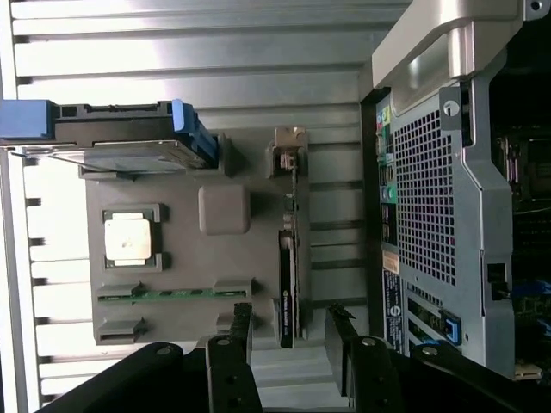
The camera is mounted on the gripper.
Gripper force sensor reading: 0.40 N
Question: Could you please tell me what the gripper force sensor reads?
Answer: 0.40 N

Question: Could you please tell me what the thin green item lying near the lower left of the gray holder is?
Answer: A RAM stick

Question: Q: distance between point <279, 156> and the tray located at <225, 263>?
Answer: About 4.7 inches, straight-line.

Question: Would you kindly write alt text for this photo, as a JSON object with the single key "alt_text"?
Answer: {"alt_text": "Robot gripper above a gray holder of computer parts, beside an open computer case"}

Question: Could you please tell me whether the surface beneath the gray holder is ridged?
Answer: Yes, the surface beneath the holder is ridged.

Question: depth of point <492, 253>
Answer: Somewhere near 7.0 inches.

